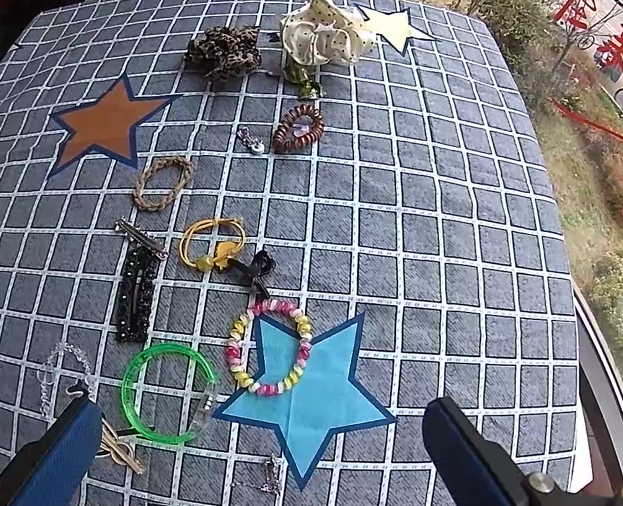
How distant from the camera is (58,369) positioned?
10.28 inches

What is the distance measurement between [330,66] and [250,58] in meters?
0.101

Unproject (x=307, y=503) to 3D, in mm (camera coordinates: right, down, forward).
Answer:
(2, 186, 241)

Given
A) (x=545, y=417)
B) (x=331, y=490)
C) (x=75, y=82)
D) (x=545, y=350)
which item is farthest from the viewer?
(x=75, y=82)

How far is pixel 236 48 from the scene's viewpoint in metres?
0.378

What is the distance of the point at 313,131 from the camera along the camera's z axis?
36.0cm

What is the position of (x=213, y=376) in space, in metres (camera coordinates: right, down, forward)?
(-0.072, 0.091, 0.265)

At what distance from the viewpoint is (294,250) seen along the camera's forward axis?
0.321 m

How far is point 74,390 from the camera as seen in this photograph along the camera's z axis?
256 mm

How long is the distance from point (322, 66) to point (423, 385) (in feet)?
1.170

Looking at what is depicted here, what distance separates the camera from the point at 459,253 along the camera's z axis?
1.096ft

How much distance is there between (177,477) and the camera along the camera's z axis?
23.9 centimetres

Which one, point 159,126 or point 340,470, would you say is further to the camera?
point 159,126

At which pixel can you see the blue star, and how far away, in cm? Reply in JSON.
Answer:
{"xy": [307, 398], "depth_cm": 27.4}

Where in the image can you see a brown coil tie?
[299, 128]

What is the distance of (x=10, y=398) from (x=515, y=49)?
2.046 meters

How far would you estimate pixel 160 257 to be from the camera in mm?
305

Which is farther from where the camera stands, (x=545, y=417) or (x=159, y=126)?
(x=159, y=126)

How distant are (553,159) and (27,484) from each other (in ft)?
5.910
